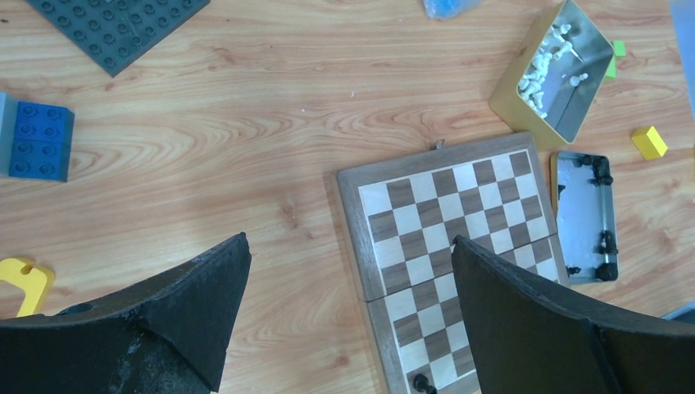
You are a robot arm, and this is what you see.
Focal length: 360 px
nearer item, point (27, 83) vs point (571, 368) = point (571, 368)
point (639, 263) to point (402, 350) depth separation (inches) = 7.2
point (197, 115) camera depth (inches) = 14.1
